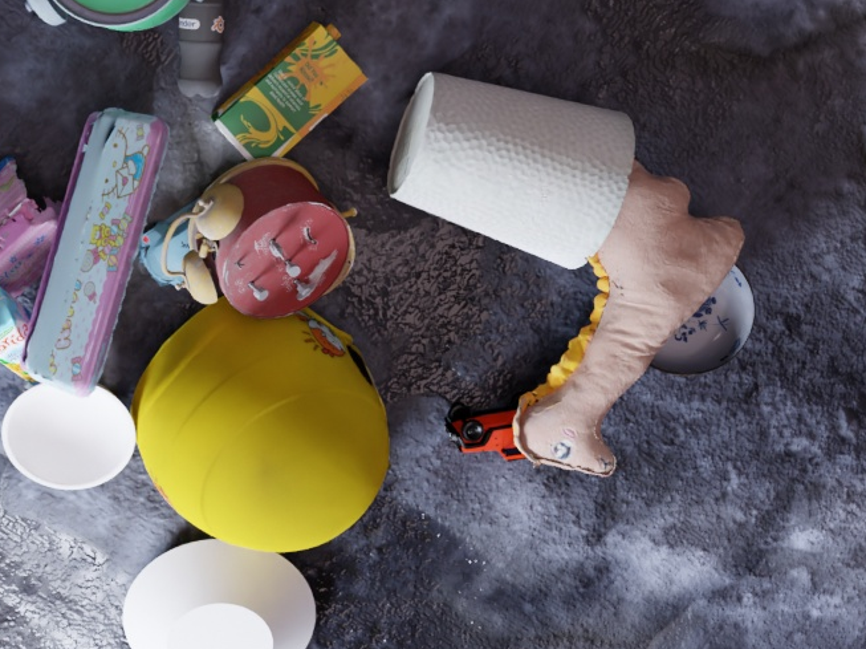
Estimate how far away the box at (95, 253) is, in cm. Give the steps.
Opposite edges: (130, 110), (55, 386)
Actual size ≈ 21.8 cm
Size in the image = √((130 − 55)² + (386 − 110)²) = 286 px
Focal length ≈ 1220 px
Distance from the camera = focal length × actual size / size in the image = 1220 × 21.8 / 286 = 93.0 cm
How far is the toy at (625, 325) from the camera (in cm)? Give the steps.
Opposite edges: (685, 185), (549, 466)
Actual size ≈ 26.4 cm
Size in the image = √((685 − 549)² + (466 − 185)²) = 312 px
Distance from the camera = focal length × actual size / size in the image = 1220 × 26.4 / 312 = 103.2 cm
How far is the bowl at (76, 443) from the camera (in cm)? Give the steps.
Opposite edges: (0, 435), (135, 435)
Actual size ≈ 11.5 cm
Size in the image = 135 − 0 = 135 px
Distance from the camera = focal length × actual size / size in the image = 1220 × 11.5 / 135 = 103.9 cm
